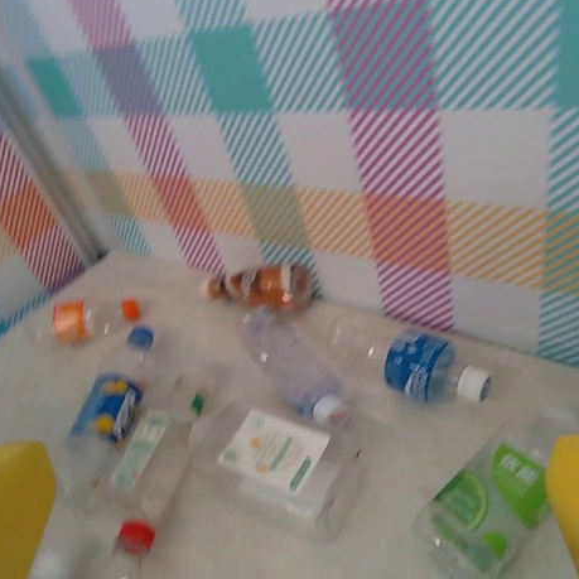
### Please estimate the fingertips' distance from the green-label bottle at (487, 503). I need it in inches. Tell me briefly.
The gap is 12.3 inches.

